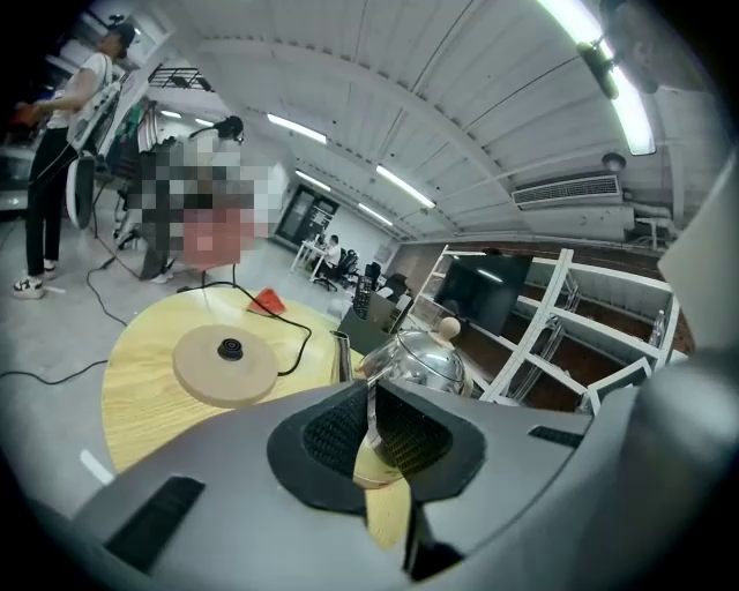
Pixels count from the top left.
distance from camera to the surface at <218, 270>? No need to be exact.
Answer:
about 1.9m
Give me the range from the camera to the surface at <379, 219>. No need to be exact.
Answer:
about 5.5m
Roughly how far is the surface at <476, 148> from the surface at <454, 279> in the actual scene? No need to be exact.
Answer:
about 1.6m
Give me the depth of the surface at <500, 391>. No need to be exact.
Answer:
about 1.1m
If you measured straight from the surface at <218, 270> to the surface at <370, 135> with a ruler, what would you get? No need to be exact.
Answer:
about 3.1m
Identify the one closer to the camera: the surface at <370, 135> or the surface at <454, 279>.
Answer:
the surface at <454, 279>
Range to the surface at <358, 172>? No need to be exact.
Answer:
about 3.8m
what depth is the surface at <476, 148> at
No need to be exact.
Answer:
about 1.5m
